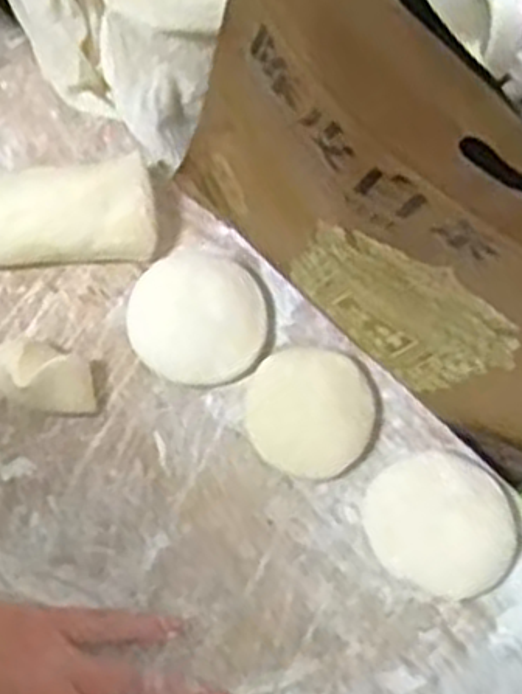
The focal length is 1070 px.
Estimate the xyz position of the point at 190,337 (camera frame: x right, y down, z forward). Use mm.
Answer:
(-35, -4, 522)

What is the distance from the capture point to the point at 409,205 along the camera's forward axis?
1.214 ft

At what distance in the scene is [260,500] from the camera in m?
0.503

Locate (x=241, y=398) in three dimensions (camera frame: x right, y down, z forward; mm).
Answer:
(-10, 25, 522)

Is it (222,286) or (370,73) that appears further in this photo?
(222,286)

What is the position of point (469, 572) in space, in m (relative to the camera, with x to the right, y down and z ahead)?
(0.093, 0.102, 0.491)

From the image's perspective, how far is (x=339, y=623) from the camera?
0.486 m

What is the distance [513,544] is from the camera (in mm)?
498

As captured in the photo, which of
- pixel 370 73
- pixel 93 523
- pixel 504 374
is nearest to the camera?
pixel 370 73

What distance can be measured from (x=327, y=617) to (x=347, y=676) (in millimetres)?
27

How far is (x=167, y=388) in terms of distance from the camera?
1.703 feet

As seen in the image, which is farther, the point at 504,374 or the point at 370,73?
the point at 504,374

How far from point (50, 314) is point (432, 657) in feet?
0.795

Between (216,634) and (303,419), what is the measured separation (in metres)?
0.109

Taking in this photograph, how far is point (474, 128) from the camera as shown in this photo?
0.309 metres

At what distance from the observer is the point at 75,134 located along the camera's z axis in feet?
1.870

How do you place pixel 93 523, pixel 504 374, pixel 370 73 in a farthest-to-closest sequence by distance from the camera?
pixel 93 523
pixel 504 374
pixel 370 73

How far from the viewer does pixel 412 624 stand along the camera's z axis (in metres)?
0.488

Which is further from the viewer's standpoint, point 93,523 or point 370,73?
point 93,523

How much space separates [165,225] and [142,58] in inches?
3.29

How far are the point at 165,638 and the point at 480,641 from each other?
5.58 inches

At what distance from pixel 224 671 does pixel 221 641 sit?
13 mm

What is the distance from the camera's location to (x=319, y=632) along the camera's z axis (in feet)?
1.583
